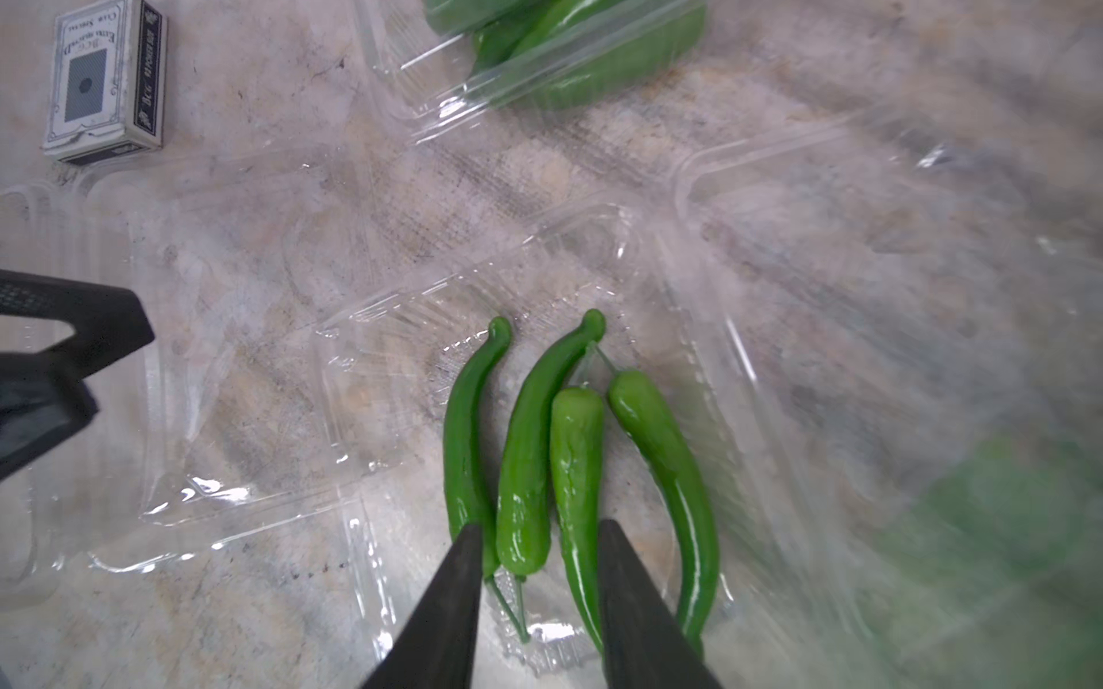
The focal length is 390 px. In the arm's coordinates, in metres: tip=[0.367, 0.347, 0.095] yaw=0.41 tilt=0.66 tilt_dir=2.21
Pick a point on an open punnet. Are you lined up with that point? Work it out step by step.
Open punnet: pixel (418, 309)
Going straight down, the gripper lands at: (563, 501)
Offset right in the picture ≈ -0.077 m
Offset up in the picture ≈ 0.077 m
Picture right, in the arm's axes = (cos(yaw), sin(yaw)) = (cos(0.41), sin(0.41)) = (0.917, 0.399)
Picture up, in the arm's axes = (-sin(yaw), cos(yaw)) = (-0.399, 0.917)
Move = offset right · picture right + offset up · picture up = -0.077 · (0.917, 0.399) + 0.077 · (-0.399, 0.917) = (-0.101, 0.040) m
Goal = tip + move = (0.367, 0.347) + (-0.101, 0.040) = (0.266, 0.387) m
Distance to move = √((-0.101)² + 0.040²) = 0.109 m
Lined up (within 0.02 m)? 0.109 ≥ 0.02, so no
